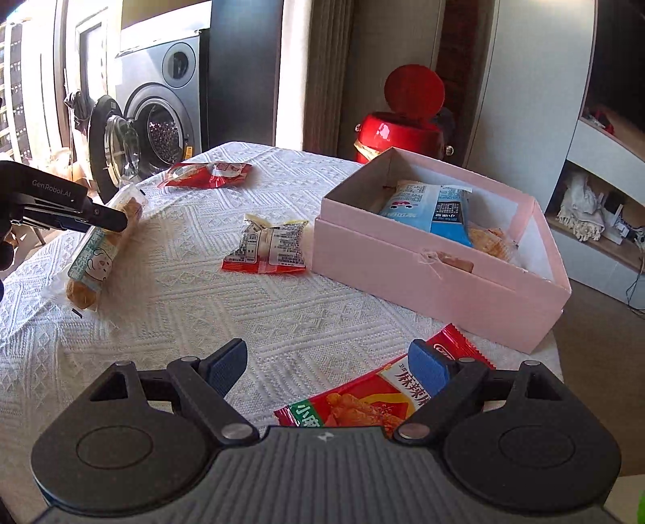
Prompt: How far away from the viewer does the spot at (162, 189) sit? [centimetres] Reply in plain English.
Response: Close to 36.3 centimeters.

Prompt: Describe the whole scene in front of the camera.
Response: A table covered with a white textured cloth holds several packaged snacks and an open box, with black gripper parts at the bottom of the view. Another black gripper reaches in from the left beside a clear-wrapped snack. Behind the table are a front-loading washing machine with its door open, a red bin with its lid up, and some cabinets.

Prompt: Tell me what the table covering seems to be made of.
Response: It seems to be made of woven or knitted fabric.

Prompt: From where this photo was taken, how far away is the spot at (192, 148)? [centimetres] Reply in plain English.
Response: The camera is 103.8 centimeters from the spot at (192, 148).

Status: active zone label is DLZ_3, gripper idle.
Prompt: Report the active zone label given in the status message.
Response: The active zone label is DLZ_3.

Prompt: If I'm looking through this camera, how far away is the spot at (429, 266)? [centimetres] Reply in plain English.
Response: It's 20.0 centimeters away.

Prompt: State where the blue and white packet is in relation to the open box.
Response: The blue and white packet is inside the open box.

